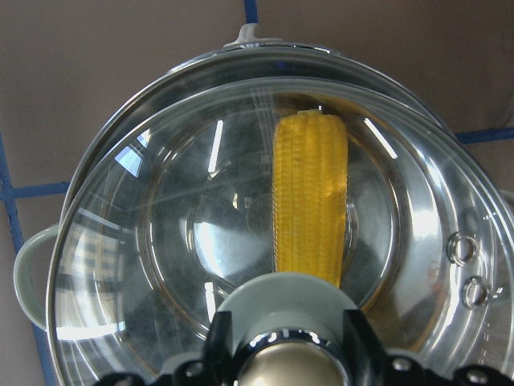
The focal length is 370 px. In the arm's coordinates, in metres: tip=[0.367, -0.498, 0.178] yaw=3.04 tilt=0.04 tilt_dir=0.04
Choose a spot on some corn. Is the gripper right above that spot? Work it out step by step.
Corn: pixel (311, 140)
Spot straight below the gripper: (287, 330)
Error right in the image ≈ 0.018 m
Error up in the image ≈ 0.083 m
Image right, in the arm's axes = (cos(yaw), sin(yaw)) = (cos(3.04), sin(3.04)) = (-0.995, 0.101)
Image up, in the arm's axes = (-sin(yaw), cos(yaw)) = (-0.101, -0.995)
Move = error right × image right + error up × image up = 0.018 × (-0.995, 0.101) + 0.083 × (-0.101, -0.995) = (-0.026, -0.081) m
Goal = tip + move = (0.367, -0.498) + (-0.026, -0.081) = (0.341, -0.579) m
Distance to move = √((-0.026)² + (-0.081)²) = 0.085 m
Lined up (within 0.02 m)? 0.085 ≥ 0.02, so no
